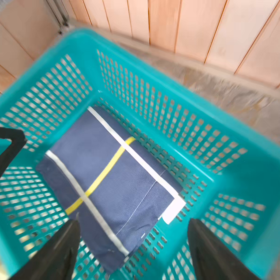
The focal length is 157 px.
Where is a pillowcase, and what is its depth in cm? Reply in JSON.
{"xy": [111, 174], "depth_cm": 26.0}
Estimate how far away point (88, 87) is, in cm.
29.7
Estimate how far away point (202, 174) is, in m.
0.25
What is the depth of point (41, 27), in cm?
41.4
